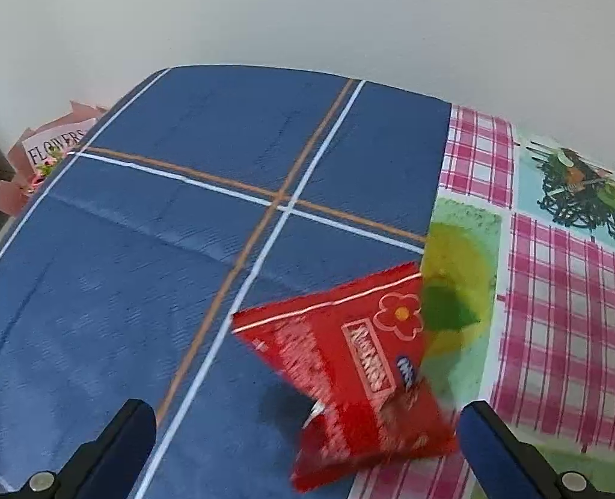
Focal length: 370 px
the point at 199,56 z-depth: 34.6 centimetres
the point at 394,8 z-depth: 24.2 centimetres
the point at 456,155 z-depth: 22.2 centimetres
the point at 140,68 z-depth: 38.4 centimetres
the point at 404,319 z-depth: 12.6 centimetres
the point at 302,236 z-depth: 19.9 centimetres
